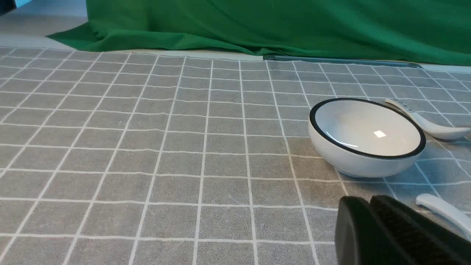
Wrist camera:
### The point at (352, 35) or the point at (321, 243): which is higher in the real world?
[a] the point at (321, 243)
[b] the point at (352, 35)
b

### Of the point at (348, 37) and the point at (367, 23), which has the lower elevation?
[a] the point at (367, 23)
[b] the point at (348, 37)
b

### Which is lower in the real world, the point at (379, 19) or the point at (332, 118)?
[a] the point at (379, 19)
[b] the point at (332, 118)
b

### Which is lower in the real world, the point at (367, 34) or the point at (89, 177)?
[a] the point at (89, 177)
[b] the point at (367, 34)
a

